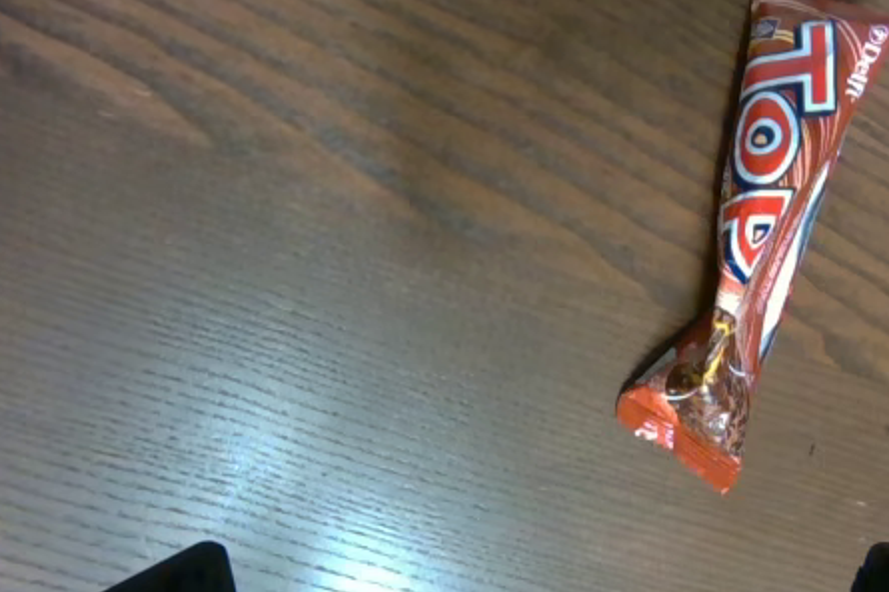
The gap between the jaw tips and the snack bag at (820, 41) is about 20.3 centimetres.
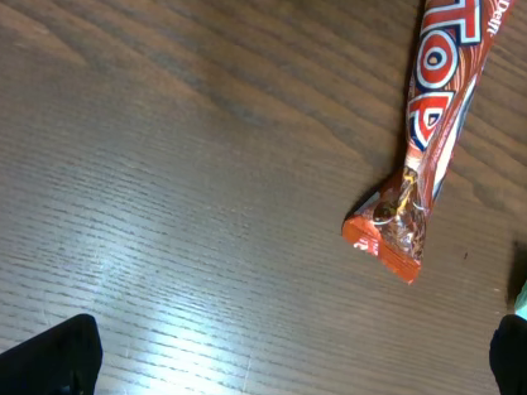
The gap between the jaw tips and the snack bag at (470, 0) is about 20.3 centimetres.
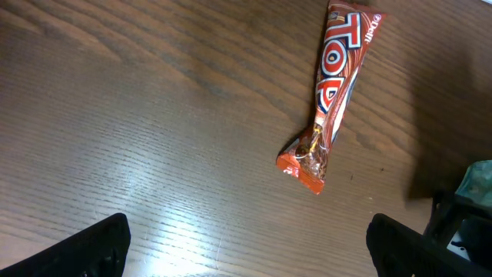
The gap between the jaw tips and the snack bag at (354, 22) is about 20.2 centimetres.
